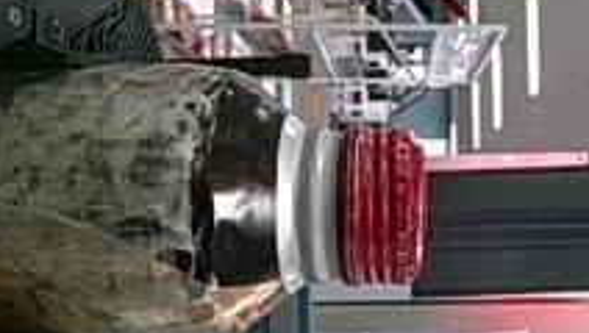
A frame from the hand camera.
Depth of the spot at pixel (326, 9) from the viewer? (in meters) Number only. -> 1.85
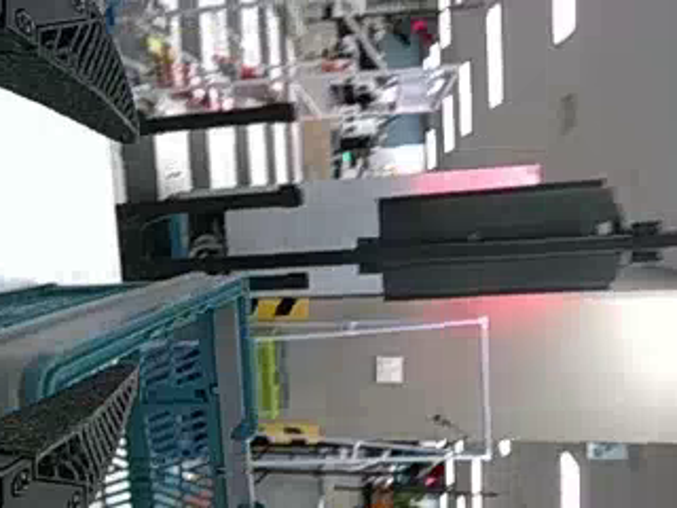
Depth of the spot at pixel (659, 43) from the viewer? (in meters) Number only. -> 2.72
